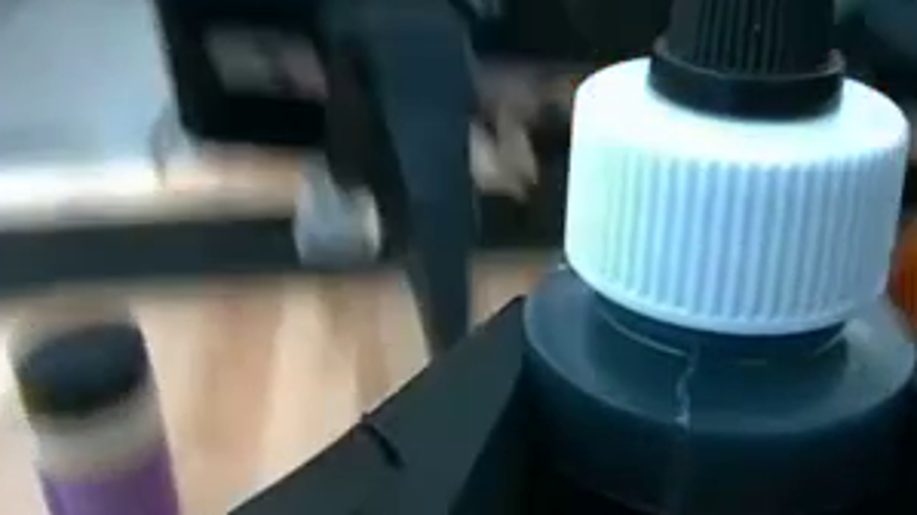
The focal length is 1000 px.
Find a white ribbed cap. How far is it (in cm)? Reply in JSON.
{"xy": [728, 209], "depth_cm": 7.8}
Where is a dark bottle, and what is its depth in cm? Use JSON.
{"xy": [722, 369], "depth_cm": 8.3}
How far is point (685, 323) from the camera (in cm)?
8.3
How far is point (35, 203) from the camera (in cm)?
65.9
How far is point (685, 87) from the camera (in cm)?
8.2
